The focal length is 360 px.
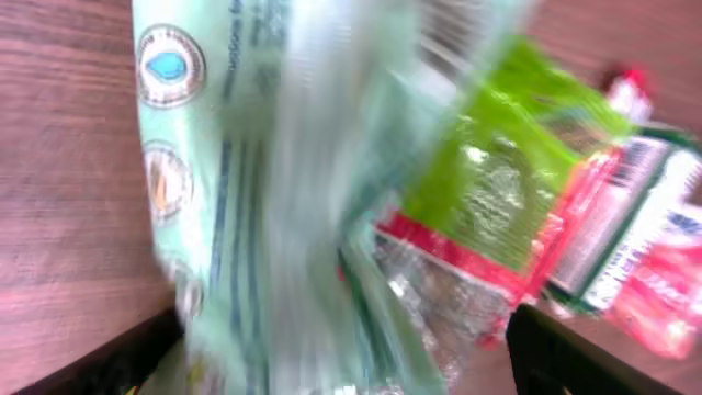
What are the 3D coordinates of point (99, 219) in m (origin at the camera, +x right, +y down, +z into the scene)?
(-0.073, 0.006, 0.102)

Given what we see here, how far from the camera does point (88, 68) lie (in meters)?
0.088

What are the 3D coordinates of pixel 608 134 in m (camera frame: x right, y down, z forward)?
(0.104, -0.026, 0.143)

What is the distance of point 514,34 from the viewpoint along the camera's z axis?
0.131 meters

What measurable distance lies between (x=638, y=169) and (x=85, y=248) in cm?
23.2

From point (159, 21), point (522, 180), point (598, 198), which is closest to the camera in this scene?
point (159, 21)

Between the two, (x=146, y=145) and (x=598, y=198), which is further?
(x=598, y=198)

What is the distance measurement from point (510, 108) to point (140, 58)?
0.115m

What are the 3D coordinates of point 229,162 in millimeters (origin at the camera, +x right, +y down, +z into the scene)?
(-33, -10, 97)

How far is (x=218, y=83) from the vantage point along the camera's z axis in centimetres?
9.3

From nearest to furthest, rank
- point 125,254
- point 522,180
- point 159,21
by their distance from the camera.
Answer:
point 159,21 < point 125,254 < point 522,180

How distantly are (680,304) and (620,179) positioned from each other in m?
0.067

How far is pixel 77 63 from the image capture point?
8.7 centimetres

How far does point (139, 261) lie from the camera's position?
111mm

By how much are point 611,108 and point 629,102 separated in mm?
35

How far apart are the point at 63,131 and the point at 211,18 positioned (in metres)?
0.048

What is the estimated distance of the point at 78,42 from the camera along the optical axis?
0.086 meters

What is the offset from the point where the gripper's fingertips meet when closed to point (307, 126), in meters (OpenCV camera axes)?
(-0.012, -0.055, 0.009)

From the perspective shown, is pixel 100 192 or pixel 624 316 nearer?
pixel 100 192

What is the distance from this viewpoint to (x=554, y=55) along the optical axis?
5.66 inches

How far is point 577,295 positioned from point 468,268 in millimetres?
87

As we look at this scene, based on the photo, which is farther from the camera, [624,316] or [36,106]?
[624,316]

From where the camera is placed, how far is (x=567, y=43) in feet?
0.474

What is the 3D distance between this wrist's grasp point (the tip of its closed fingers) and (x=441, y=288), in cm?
5.4

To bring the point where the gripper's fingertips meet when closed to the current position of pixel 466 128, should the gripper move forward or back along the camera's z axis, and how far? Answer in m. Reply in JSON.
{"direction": "forward", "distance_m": 0.028}

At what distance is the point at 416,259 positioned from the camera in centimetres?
13.0

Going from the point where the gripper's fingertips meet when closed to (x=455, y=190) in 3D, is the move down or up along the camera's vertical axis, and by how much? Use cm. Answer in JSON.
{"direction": "up", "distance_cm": 3.7}
